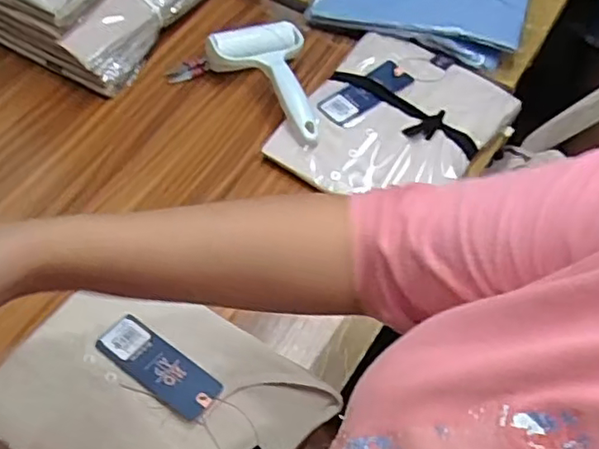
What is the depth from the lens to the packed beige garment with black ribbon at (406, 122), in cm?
69.5
